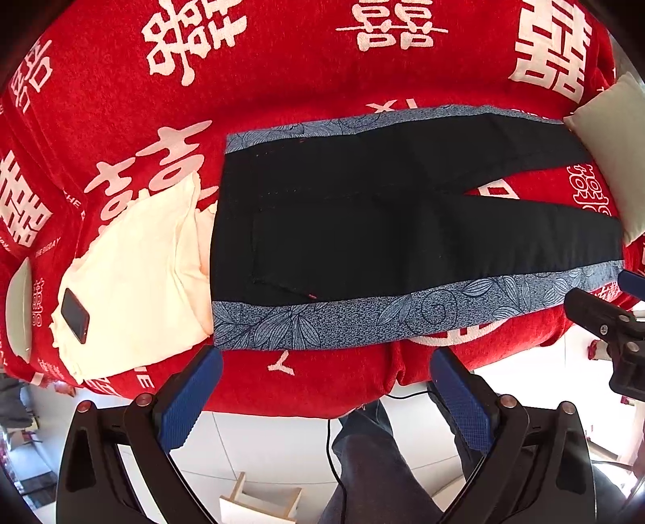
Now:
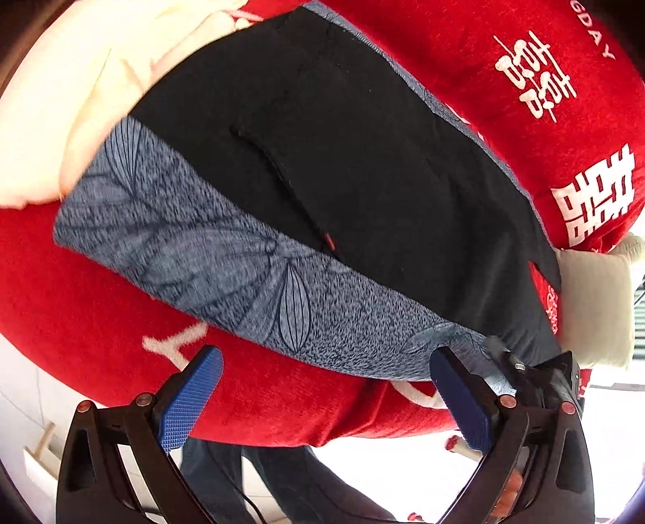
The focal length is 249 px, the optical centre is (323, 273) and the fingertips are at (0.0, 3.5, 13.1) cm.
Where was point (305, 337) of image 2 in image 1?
[319, 339]
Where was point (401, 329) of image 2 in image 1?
[368, 315]
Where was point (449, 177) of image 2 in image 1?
[371, 197]
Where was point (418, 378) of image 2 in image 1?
[397, 335]
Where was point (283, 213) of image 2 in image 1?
[289, 297]
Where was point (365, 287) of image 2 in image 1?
[336, 306]
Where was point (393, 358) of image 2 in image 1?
[372, 330]
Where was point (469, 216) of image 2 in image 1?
[395, 214]
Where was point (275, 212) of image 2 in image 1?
[285, 299]
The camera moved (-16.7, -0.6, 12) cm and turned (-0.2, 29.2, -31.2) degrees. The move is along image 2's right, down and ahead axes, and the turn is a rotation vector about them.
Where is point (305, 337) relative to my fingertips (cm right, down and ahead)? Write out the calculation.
In image 1: (319, 339)
Lens distortion: small
Corrected for the turn = (319, 339) rotated by (0.2, -29.2, 31.2) degrees = (142, 298)
Parallax in x = 142 - 305 = -163 px
Pixels from centre = 142 - 323 = -181 px
Depth = (focal length * move right - pixels from centre * move ahead) / parallax = (249 * (-16.7) - (-181) * 12) / (-163) = (-4158.3 - (-2172)) / (-163) = -1986.3 / (-163) = 12.2 cm
Right of the camera = (x - centre x) * depth / focal length = (305 - 323) * 12.2 / 249 = -0.9 cm
Down from the camera = (y - centre y) * depth / focal length = (337 - 273) * 12.2 / 249 = 3.1 cm
From the fingertips = (right, down, depth) - fingertips = (-0.9, 3.1, 12.2) - (0.0, 3.5, 13.1) = (-0.9, -0.4, -0.9) cm
Between the fingers? yes
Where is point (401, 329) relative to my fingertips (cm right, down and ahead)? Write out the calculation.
In image 1: (368, 315)
Lens distortion: small
Corrected for the turn = (368, 315) rotated by (0.2, -29.2, 31.2) degrees = (213, 299)
Parallax in x = 213 - 401 = -188 px
Pixels from centre = 213 - 323 = -110 px
Depth = (focal length * move right - pixels from centre * move ahead) / parallax = (249 * (-16.7) - (-110) * 12) / (-188) = (-4158.3 - (-1320)) / (-188) = -2838.3 / (-188) = 15.1 cm
Right of the camera ≈ 5.0 cm
Down from the camera ≈ 3.6 cm
From the fingertips = (right, down, depth) - fingertips = (5.0, 3.6, 15.1) - (0.0, 3.5, 13.1) = (5.0, 0.1, 2.0) cm
Between the fingers? no
